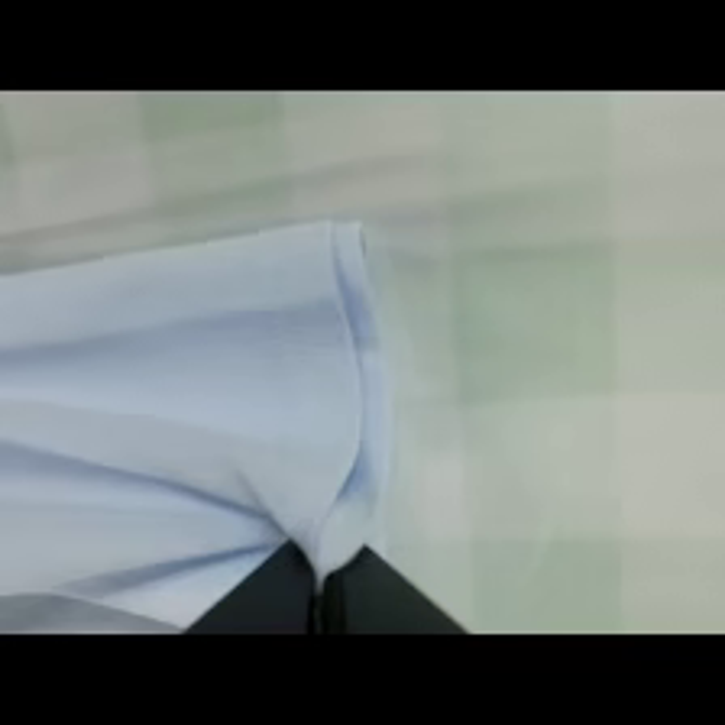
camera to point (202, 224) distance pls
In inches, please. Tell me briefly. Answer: The distance from the camera to point (202, 224) is 8.3 in.
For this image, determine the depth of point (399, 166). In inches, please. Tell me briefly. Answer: Point (399, 166) appears at a camera distance of 7.7 in.
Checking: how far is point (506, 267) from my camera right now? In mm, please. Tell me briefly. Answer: From the lens, point (506, 267) is about 197 mm away.
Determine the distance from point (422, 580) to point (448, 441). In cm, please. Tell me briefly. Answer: Straight-line distance, point (422, 580) to point (448, 441): 4.5 cm.
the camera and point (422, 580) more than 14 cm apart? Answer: yes
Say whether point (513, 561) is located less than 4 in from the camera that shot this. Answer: no
